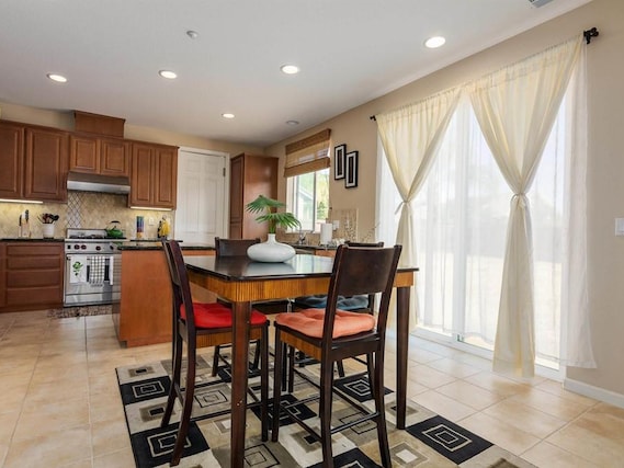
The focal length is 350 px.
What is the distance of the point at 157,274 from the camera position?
3070mm

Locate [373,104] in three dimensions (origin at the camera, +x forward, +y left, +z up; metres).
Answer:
(4.02, -0.69, 1.46)

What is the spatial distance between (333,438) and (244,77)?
3.20 m

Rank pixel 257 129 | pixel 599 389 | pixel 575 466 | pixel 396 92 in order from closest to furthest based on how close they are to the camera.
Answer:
pixel 575 466
pixel 599 389
pixel 396 92
pixel 257 129

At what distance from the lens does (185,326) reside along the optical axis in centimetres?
157

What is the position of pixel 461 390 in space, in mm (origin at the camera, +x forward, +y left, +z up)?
(2355, -970, -1026)

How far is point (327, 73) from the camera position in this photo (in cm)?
341

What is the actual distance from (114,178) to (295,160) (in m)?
2.57

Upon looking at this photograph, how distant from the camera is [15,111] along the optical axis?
172 inches

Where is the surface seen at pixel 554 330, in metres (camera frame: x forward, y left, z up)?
(2.48, -1.65, -0.66)

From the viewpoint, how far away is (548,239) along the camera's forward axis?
8.26ft

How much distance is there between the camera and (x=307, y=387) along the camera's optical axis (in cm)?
230

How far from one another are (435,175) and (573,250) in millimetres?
1264

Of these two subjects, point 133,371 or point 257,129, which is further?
point 257,129

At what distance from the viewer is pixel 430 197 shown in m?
3.34

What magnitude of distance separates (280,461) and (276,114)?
4.01 meters

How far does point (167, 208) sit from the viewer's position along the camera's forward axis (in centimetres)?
533

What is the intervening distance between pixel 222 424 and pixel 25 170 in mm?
4324

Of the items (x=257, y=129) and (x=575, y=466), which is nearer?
(x=575, y=466)

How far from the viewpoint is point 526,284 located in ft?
8.32

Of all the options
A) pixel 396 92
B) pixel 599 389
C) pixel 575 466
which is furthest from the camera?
pixel 396 92

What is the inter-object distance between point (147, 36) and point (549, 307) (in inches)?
142

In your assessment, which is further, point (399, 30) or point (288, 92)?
point (288, 92)
